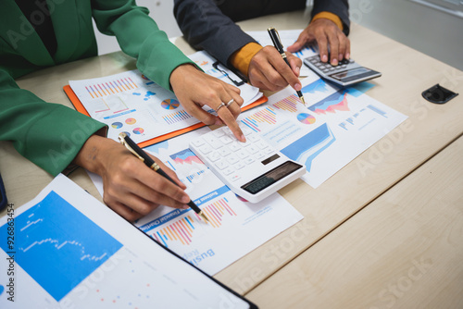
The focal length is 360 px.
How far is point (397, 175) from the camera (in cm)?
48.9
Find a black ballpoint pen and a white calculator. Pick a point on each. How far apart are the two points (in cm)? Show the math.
Black ballpoint pen: pixel (154, 166), depth ≈ 41.6 cm
White calculator: pixel (246, 163), depth ≈ 47.0 cm
Offset across the image ≈ 10.9 cm
Depth offset = 47.0 - 41.6 = 5.4 cm
Total distance = √(offset across the image² + depth offset²) = √(10.9² + 5.4²) = 12.2 cm
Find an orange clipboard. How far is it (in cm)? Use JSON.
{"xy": [159, 137], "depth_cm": 51.2}
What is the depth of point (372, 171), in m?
0.491
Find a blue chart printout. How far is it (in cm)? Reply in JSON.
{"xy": [321, 125], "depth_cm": 54.9}
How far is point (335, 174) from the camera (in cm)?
48.3
